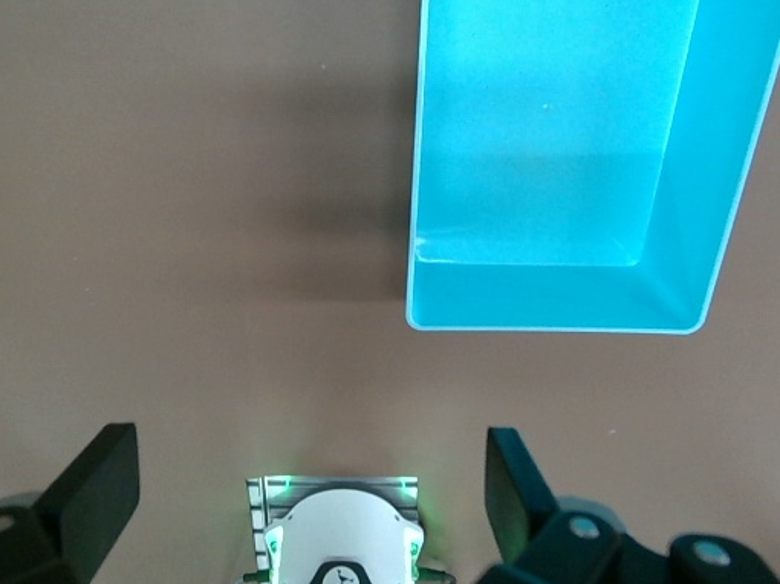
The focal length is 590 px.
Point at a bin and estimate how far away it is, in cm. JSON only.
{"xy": [759, 118], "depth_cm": 40.3}
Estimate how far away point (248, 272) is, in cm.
57.0
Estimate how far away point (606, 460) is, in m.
0.656
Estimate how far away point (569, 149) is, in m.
0.516
